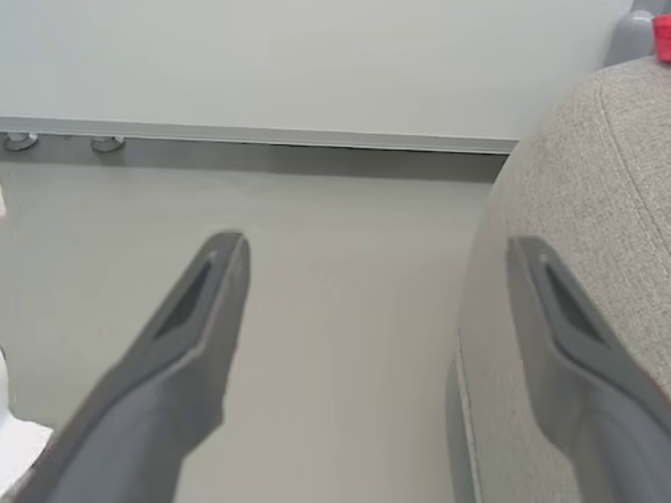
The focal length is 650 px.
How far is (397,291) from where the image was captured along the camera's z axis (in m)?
0.659

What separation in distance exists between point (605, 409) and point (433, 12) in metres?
0.580

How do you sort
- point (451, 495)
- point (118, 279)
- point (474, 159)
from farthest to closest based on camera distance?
point (474, 159)
point (118, 279)
point (451, 495)

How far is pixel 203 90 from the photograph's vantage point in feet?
2.210

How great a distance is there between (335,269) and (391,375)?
13.5 cm

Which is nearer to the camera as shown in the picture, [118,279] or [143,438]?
[143,438]

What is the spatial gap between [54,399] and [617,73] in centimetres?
51.0

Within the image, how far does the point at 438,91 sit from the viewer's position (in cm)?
66.2

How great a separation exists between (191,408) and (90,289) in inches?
24.12

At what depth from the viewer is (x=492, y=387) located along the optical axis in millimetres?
364

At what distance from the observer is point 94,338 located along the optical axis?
616 mm

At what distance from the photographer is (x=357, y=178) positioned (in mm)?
777

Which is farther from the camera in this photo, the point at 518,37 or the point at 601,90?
the point at 518,37

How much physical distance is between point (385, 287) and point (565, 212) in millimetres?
360

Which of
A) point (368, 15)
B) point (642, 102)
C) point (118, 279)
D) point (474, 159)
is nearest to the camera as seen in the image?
point (642, 102)

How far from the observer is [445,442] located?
554mm

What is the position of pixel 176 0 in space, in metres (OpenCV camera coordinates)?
(-0.150, -0.237, 0.599)

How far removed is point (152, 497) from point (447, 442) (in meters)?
0.507

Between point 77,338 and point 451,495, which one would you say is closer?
point 451,495

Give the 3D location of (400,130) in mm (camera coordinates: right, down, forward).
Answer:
(72, -133, 700)

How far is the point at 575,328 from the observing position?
3.35 inches

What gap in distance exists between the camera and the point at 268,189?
757 millimetres

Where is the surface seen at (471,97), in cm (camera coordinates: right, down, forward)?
(14.3, -16.1, 66.5)
